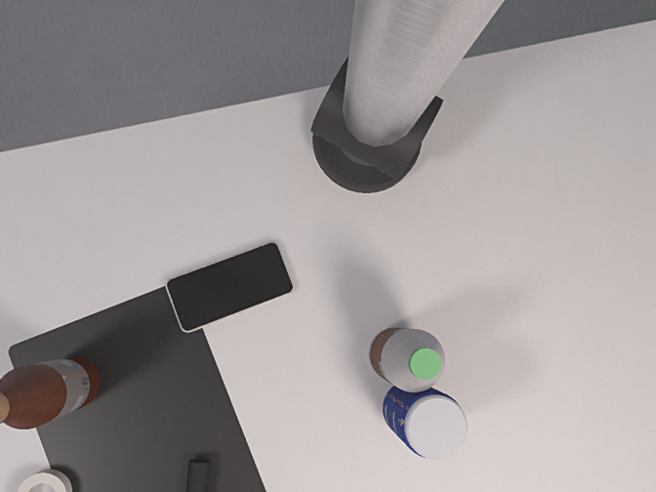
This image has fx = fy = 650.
1. Distance between pixel (x=181, y=104) and the bottle @ (x=407, y=358) please
Report lengths in millimeters. No need to be exact.
1129
2. Is the jar @ (x=426, y=422) or the phone @ (x=229, y=286) the nearer one?
jar
3. When you look at this photo, can you tell me which of the two, the bottle @ (x=407, y=358) or pixel (x=204, y=302), is positioned farther away from the camera that took it?
pixel (x=204, y=302)
4. For this image, is the camera closer to pixel (x=181, y=104) or not, when compared with pixel (x=570, y=450)? Yes or no?
No.
